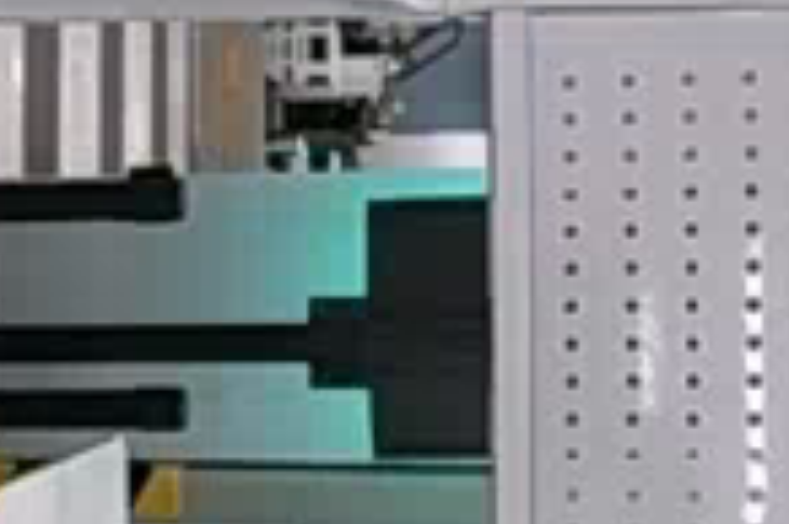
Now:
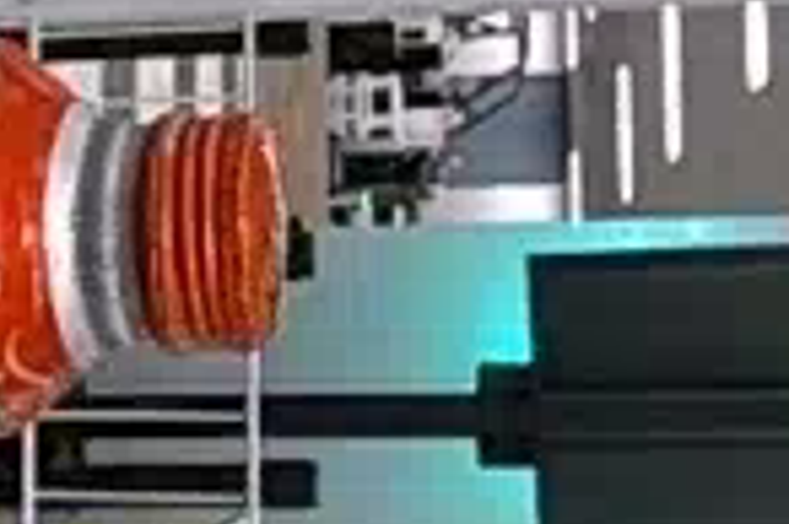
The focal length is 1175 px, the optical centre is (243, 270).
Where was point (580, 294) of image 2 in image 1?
[412, 235]
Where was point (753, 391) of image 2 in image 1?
hidden
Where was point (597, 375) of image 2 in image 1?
[420, 308]
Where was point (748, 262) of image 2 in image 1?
hidden
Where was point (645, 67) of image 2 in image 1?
hidden
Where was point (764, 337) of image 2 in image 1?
hidden
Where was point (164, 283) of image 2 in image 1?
out of view
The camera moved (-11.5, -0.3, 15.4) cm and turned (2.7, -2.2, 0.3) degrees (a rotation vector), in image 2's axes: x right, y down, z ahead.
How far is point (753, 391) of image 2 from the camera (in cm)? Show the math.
Match in image 1: hidden, so can't triangulate
Depth ≈ 124.3 cm
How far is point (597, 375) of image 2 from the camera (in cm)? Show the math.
Match in image 1: (420, 308)
Lens distortion: small
Without the rotation = (420, 308) rotated by (-2.7, 2.2, -0.3) degrees = (467, 363)
Disparity in x = 467 - 597 = -130 px
Pixels from centre = 467 - 243 = 224 px
Depth = (focal length × move right - pixels from centre × move ahead) / disparity = (1175 × (-11.5) - 224 × 15.4) / (-130) = (-13512.5 - 3449.6) / (-130) = -16962.1 / (-130) = 130.5 cm
